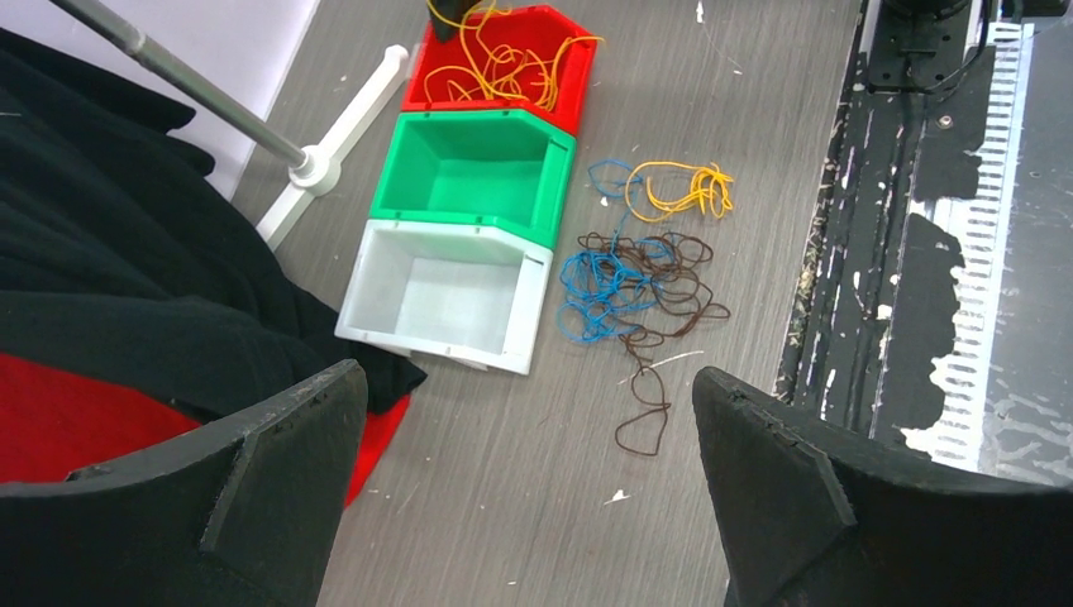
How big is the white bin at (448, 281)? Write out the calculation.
Actual size ≈ 18.5 cm
Edges: (353, 271), (541, 310)
Size in pixels = √((541 - 353)² + (310 - 271)²) = 192 px
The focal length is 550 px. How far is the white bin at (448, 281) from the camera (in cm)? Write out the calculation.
Depth = focal length × actual size / size in pixels = 550 × 18.5 / 192 = 53.0 cm
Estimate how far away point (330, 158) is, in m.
0.662
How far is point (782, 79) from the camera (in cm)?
52.4
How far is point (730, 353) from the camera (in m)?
0.469
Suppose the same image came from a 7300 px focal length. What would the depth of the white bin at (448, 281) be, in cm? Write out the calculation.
Depth = focal length × actual size / size in pixels = 7300 × 18.5 / 192 = 703.4 cm
